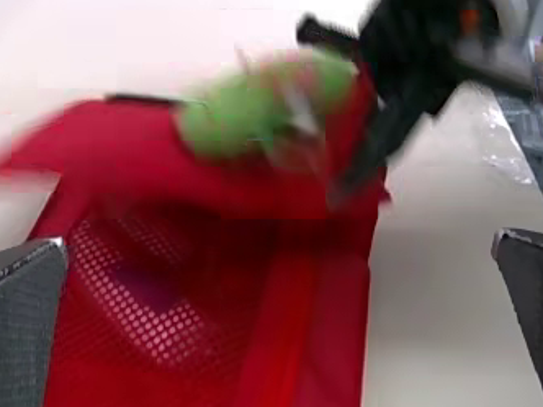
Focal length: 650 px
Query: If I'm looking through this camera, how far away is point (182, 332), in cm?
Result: 27.4 centimeters
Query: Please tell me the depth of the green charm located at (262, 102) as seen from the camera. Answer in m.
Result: 0.275 meters
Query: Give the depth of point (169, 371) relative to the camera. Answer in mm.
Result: 259 millimeters
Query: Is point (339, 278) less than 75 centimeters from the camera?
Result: yep
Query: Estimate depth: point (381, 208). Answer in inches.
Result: 14.0 inches
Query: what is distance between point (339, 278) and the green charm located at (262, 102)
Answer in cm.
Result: 8.9 centimeters
